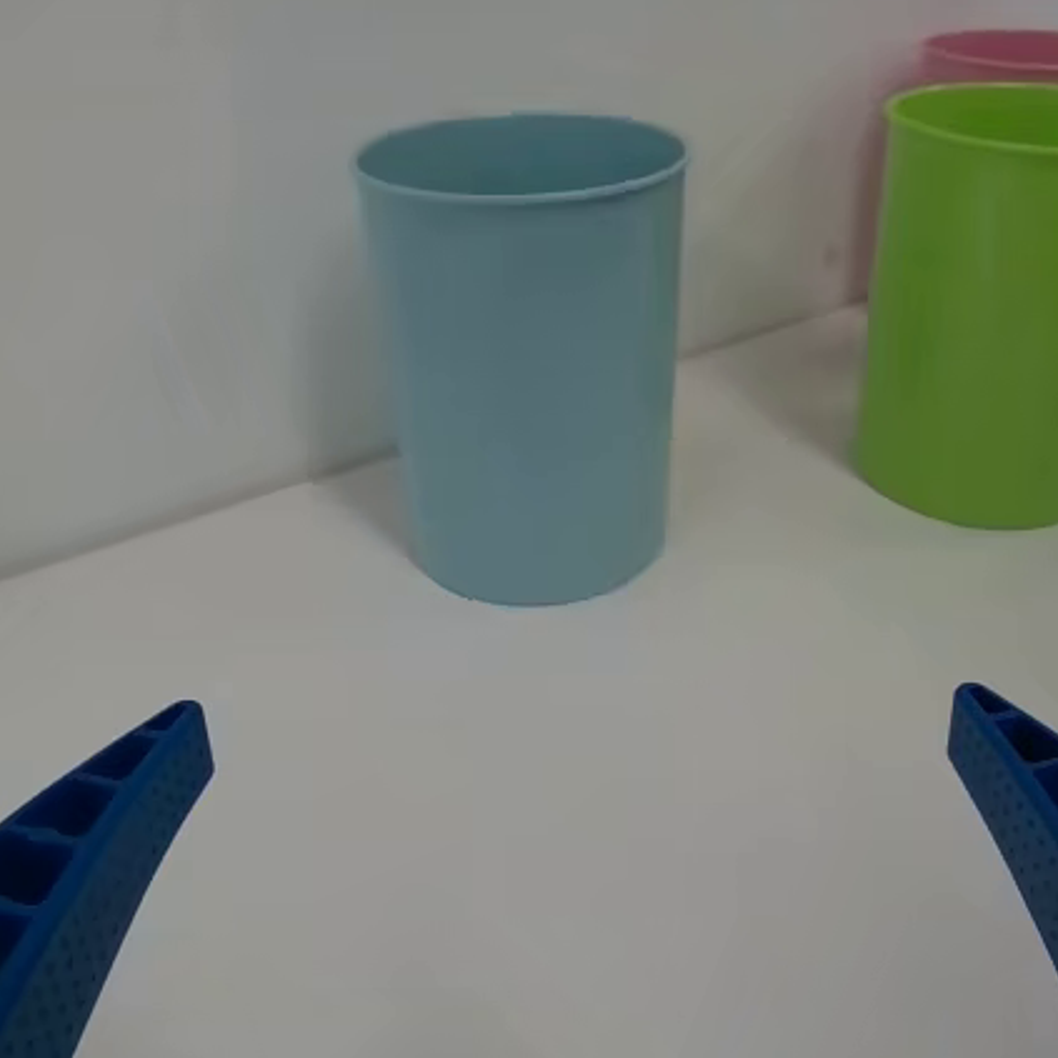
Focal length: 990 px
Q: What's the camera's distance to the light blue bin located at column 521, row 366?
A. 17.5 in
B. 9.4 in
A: A
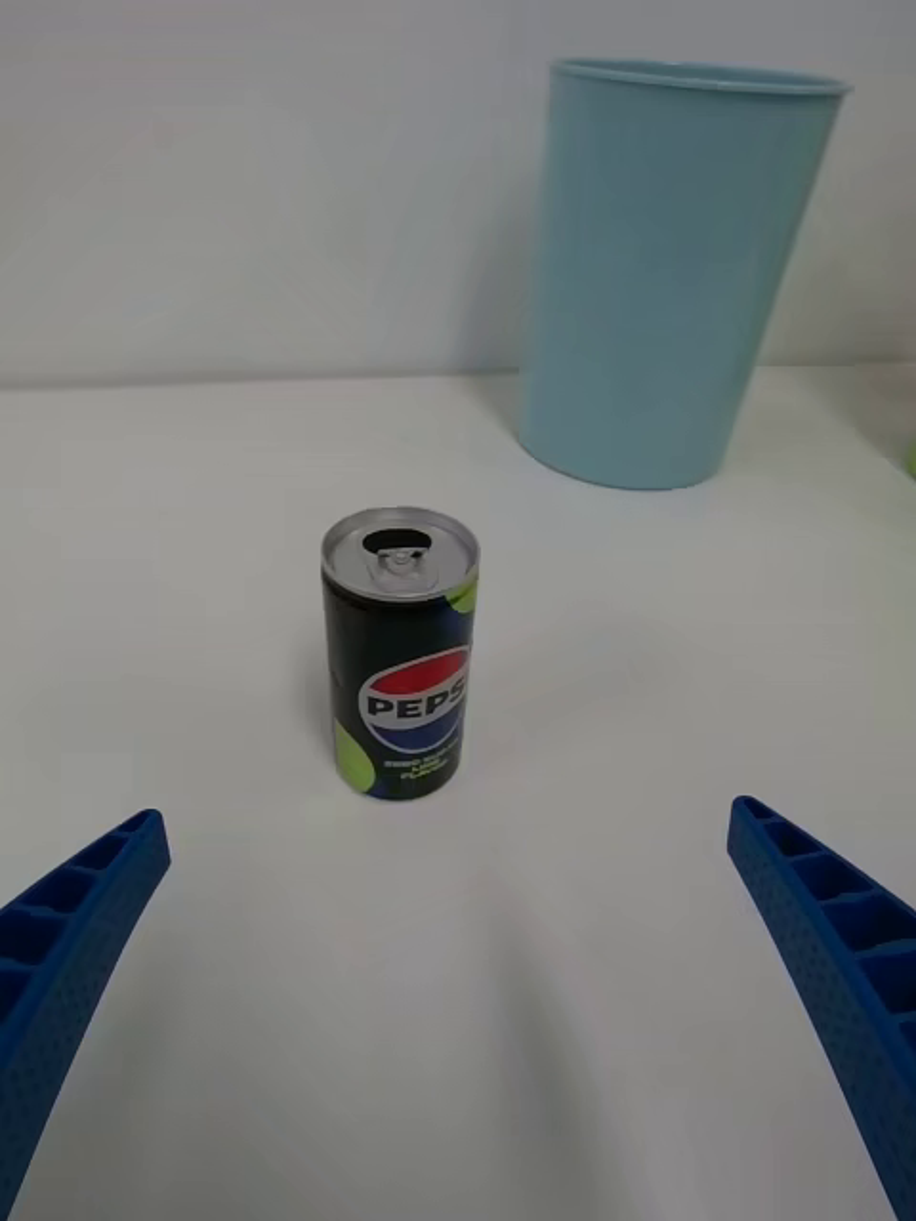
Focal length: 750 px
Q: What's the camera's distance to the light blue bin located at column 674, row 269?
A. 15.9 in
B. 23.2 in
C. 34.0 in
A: A
